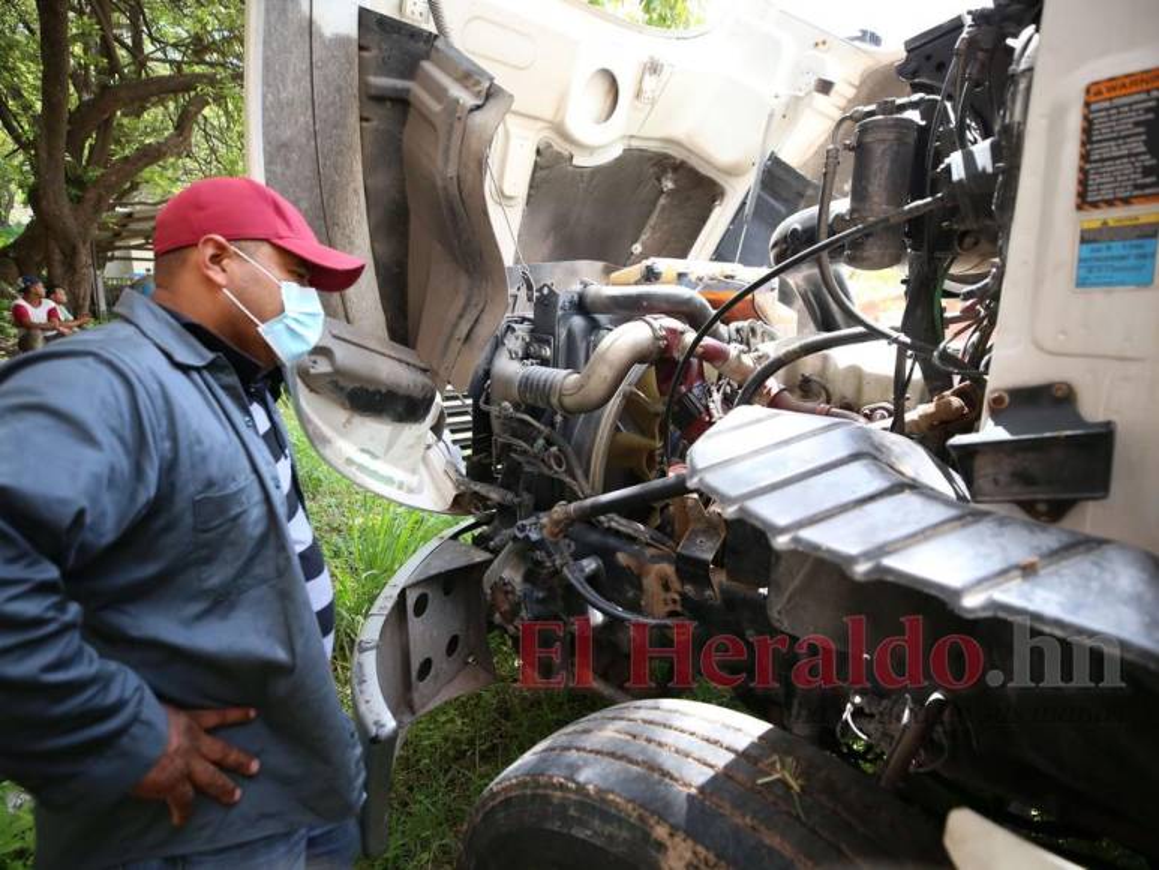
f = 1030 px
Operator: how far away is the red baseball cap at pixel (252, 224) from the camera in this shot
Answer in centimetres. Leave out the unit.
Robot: 142
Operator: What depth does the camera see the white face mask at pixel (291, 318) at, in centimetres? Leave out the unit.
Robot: 147
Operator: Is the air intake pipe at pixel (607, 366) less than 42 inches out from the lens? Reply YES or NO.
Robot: NO
